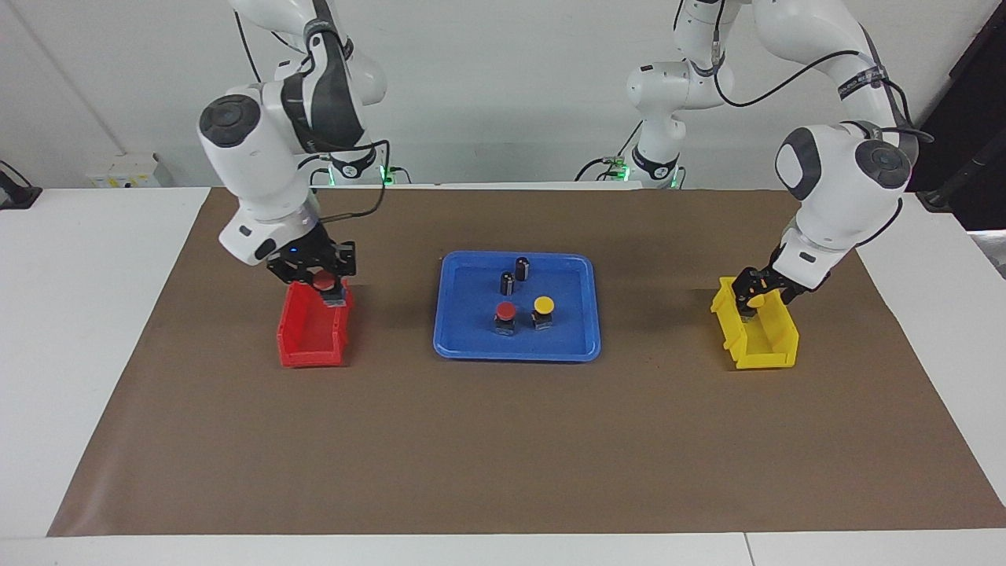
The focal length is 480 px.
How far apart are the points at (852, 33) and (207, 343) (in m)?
1.235
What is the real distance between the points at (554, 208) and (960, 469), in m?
0.931
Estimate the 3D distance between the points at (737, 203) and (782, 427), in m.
0.583
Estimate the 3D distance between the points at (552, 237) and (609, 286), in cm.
18.7
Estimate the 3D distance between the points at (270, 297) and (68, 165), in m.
1.548
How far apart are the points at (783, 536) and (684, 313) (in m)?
0.432
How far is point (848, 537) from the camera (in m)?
0.793
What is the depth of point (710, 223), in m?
1.185
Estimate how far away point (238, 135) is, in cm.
52.5
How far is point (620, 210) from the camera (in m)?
1.212
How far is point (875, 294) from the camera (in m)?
1.080
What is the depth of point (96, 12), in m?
1.431
